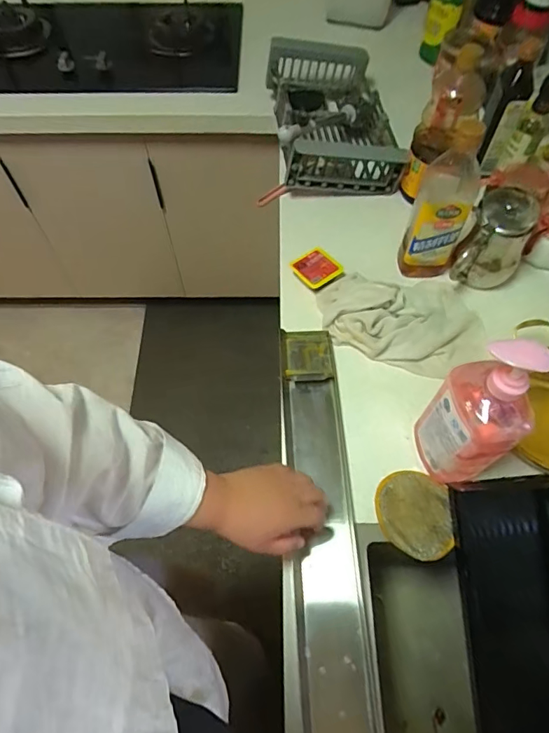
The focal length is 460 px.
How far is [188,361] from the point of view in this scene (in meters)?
1.539

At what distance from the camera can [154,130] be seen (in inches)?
41.84

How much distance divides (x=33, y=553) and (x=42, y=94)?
1.152m

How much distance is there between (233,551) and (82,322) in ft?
3.486

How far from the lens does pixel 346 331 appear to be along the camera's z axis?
723mm

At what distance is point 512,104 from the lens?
0.798m

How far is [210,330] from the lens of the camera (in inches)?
62.71

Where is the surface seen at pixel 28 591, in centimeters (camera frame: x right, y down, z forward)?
(-9.8, 9.0, 18.4)

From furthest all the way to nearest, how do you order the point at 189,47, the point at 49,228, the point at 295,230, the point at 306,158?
1. the point at 49,228
2. the point at 189,47
3. the point at 295,230
4. the point at 306,158

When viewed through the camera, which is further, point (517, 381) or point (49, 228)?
point (49, 228)

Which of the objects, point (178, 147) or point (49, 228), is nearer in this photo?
point (178, 147)

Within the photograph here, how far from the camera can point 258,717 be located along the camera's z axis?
0.779 m

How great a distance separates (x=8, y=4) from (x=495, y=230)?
49.01 inches

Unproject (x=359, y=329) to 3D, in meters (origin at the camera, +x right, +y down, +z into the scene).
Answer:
(0.130, -0.056, 0.705)

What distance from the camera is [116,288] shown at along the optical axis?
1.626m

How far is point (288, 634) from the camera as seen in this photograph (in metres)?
0.538

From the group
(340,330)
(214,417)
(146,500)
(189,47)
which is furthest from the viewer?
(214,417)

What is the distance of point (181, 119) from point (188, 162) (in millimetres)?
141

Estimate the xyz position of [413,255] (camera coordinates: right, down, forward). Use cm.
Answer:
(23.0, -18.3, 76.5)

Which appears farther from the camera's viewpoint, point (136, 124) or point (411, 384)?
point (136, 124)

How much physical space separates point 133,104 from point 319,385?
808mm

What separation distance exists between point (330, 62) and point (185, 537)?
4.105 feet

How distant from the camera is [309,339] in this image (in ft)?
2.407
